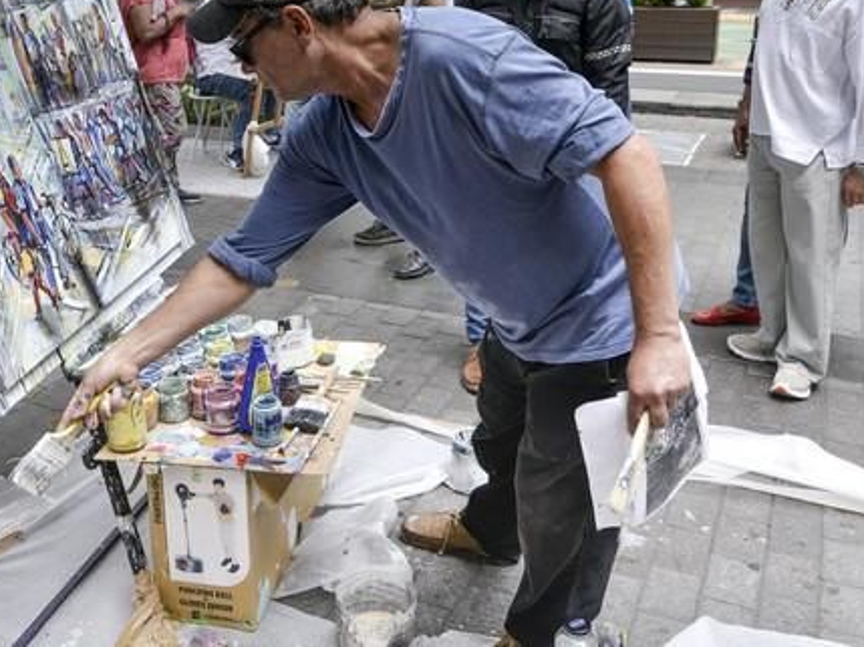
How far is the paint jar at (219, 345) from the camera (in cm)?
288.0
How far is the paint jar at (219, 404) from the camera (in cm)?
239.1
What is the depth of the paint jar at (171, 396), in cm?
244.1
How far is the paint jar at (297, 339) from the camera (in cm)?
280.7
